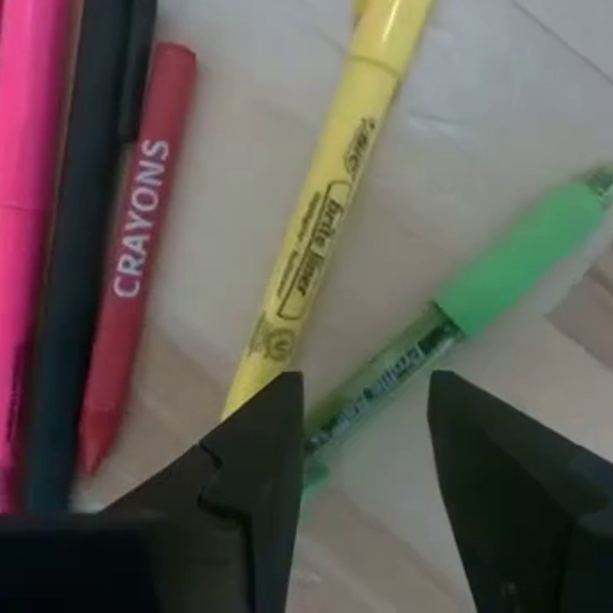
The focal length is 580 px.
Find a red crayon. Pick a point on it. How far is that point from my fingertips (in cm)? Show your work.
Where the fingertips would meet: pixel (369, 393), depth ≈ 10.9 cm
Red crayon: pixel (136, 238), depth ≈ 11.4 cm
Forward = object depth − fingertip depth = 11.4 − 10.9 = 0.5 cm
Right of the fingertips ≈ -4.5 cm
Down from the fingertips ≈ -2.9 cm
Straight-line distance = √(forward² + right² + down²) = √(0.5² + (-4.5)² + (-2.9)²) = 5.4 cm
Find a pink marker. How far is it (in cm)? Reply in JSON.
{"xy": [16, 202], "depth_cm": 11.3}
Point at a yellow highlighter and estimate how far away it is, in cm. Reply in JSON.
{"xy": [338, 183], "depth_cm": 11.0}
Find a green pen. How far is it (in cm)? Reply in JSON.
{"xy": [490, 276], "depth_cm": 11.0}
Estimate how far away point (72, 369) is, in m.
0.117
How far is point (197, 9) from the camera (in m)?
0.114
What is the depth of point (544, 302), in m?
0.114
